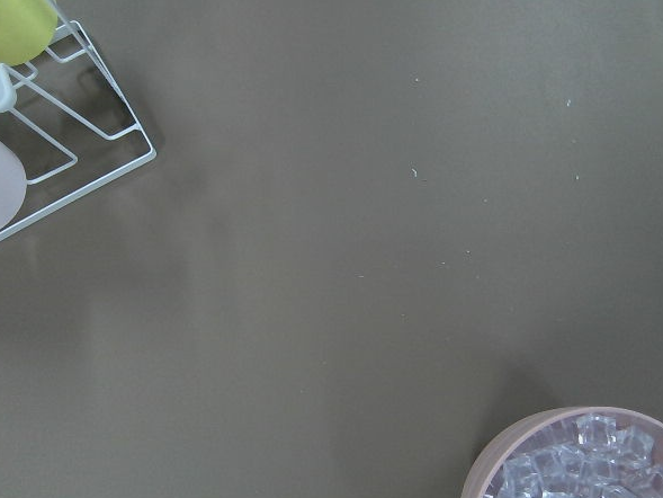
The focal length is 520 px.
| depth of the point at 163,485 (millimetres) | 419 |
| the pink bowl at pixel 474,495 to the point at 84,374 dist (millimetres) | 312 |
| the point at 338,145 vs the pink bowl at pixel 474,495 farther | point at 338,145 |
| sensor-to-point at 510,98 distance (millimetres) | 490 |
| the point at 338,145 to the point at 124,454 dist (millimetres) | 313 |
